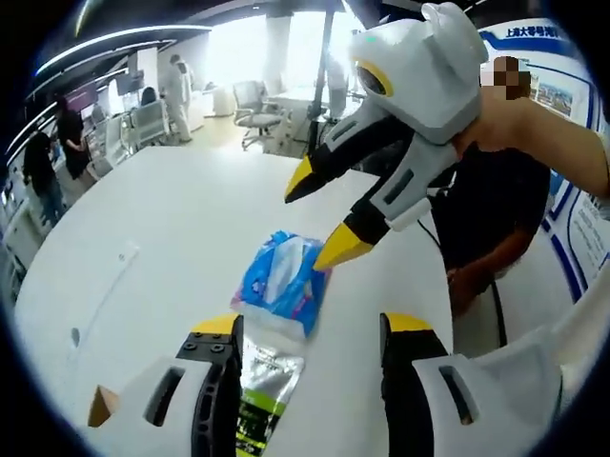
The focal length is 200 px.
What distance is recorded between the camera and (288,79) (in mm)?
2924

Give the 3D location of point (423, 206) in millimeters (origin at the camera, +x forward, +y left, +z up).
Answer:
(105, -65, 12)

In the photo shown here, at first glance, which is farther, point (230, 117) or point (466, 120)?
point (230, 117)

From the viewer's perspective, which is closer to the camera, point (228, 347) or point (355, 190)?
point (228, 347)

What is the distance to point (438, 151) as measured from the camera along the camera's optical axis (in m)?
0.097

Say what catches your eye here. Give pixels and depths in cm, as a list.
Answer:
- blue tissue pack [279, 279]: 22.1 cm
- round white desk [172, 219]: 34.8 cm

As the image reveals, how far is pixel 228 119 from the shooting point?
3.475m

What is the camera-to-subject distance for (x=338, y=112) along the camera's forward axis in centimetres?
64.8

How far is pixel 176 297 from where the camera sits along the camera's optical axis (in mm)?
235

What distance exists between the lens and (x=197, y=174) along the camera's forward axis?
18.80 inches

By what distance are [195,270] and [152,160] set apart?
1.979 feet

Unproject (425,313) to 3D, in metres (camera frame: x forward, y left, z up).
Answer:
(0.254, -0.174, -0.134)

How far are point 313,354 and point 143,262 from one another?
323 millimetres

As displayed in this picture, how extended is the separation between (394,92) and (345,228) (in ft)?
0.301

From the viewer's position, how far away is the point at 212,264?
0.943 feet

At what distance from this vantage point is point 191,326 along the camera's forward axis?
210mm

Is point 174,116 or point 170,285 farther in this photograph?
point 174,116

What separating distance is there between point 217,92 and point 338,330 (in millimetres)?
4639
